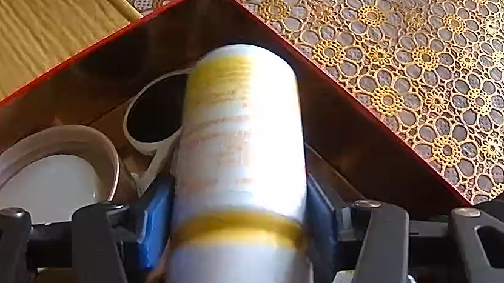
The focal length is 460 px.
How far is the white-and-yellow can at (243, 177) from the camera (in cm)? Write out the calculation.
Physical size ≈ 3.7 cm
Edges: (175, 182), (305, 174)
Size in pixels = √((305 − 175)² + (182 − 174)²) = 130 px
Depth = focal length × physical size ÷ size in pixels = 460 × 3.7 ÷ 130 = 13.1 cm
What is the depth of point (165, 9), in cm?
19.4
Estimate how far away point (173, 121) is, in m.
0.20
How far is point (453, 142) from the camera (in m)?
0.24
